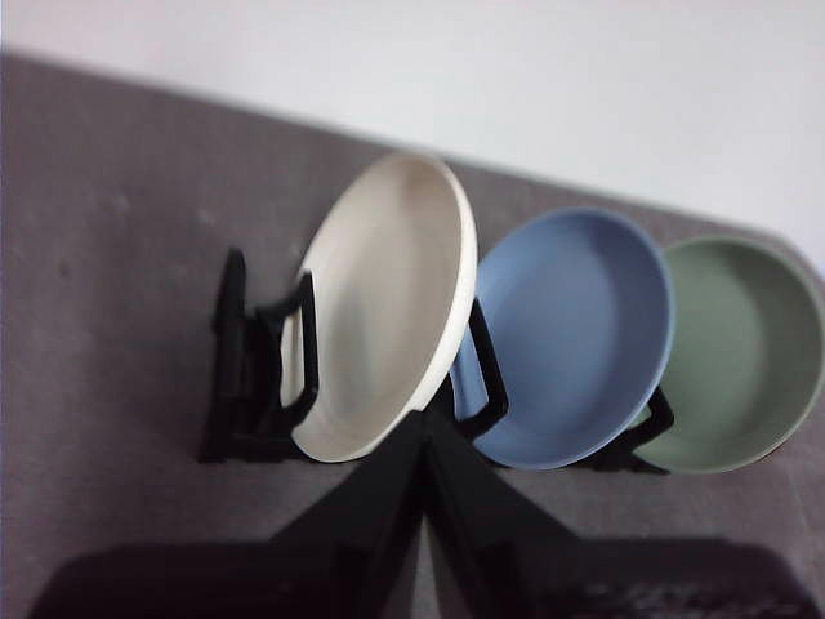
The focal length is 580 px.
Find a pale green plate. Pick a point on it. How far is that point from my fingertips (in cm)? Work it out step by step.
Where the fingertips would meet: pixel (426, 451), depth ~ 12.3 cm
Pale green plate: pixel (743, 374), depth ~ 47.1 cm
Ahead = object depth - fingertip depth = 47.1 - 12.3 = 34.8 cm
Right of the fingertips ~ 25.6 cm
Down from the fingertips ~ 2.2 cm
Distance = sqrt(ahead**2 + right**2 + down**2) = sqrt(34.8**2 + 25.6**2 + 2.2**2) = 43.3 cm
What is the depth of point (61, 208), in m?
0.477
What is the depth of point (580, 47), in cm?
67.5
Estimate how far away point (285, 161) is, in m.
0.635
